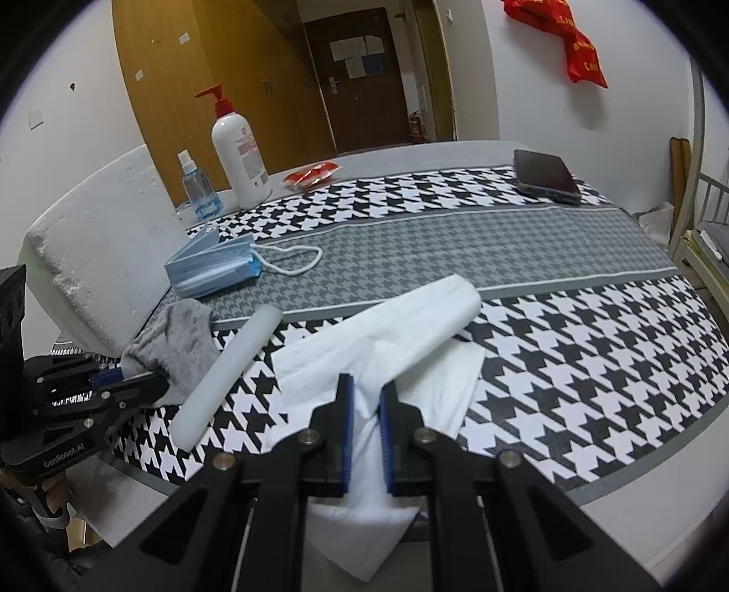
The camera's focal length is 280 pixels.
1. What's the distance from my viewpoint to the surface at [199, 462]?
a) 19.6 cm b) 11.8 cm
b
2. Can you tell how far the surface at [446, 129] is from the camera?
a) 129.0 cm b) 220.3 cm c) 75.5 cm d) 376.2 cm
b
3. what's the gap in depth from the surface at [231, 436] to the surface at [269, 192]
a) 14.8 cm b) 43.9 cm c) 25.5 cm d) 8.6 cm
c
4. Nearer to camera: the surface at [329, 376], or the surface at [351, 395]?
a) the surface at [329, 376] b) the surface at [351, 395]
b
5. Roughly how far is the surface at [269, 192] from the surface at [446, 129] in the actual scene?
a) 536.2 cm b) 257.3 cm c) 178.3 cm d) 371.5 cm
b
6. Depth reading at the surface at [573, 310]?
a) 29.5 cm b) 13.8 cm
b
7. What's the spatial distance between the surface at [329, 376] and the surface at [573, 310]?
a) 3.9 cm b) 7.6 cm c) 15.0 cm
c
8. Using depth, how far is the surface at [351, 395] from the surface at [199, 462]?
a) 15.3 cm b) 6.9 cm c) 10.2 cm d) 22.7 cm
c
